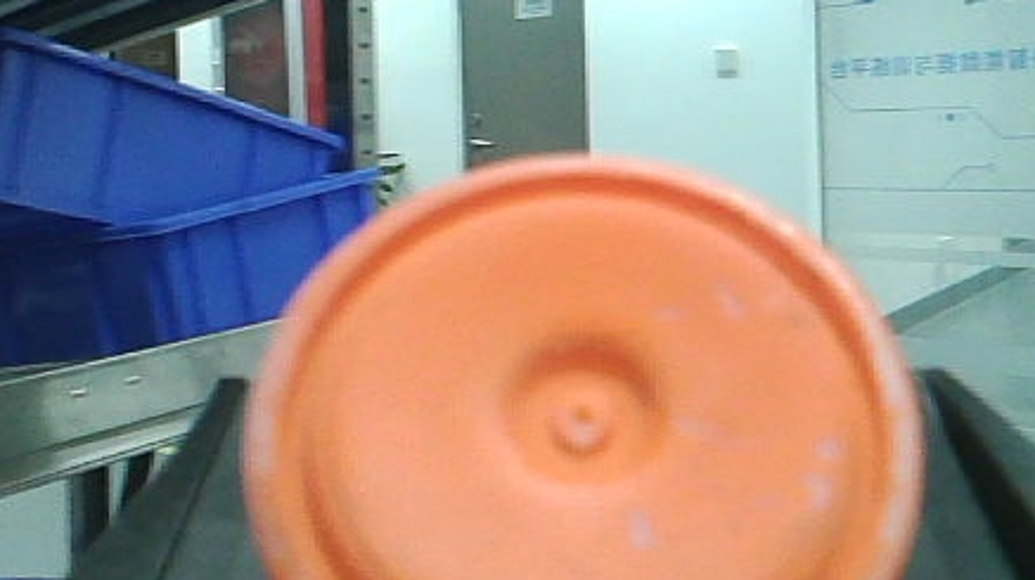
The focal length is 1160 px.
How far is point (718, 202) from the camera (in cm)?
8.8
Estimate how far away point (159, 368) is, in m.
1.21
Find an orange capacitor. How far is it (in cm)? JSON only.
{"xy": [583, 455], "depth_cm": 8.0}
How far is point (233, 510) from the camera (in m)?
0.09
